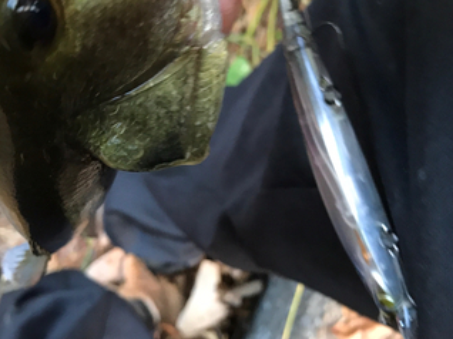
depth to the dry leaf at pixel (204, 302) (inches) = 27.4
breadth of the dry leaf at pixel (204, 302) (inches) = 1.4
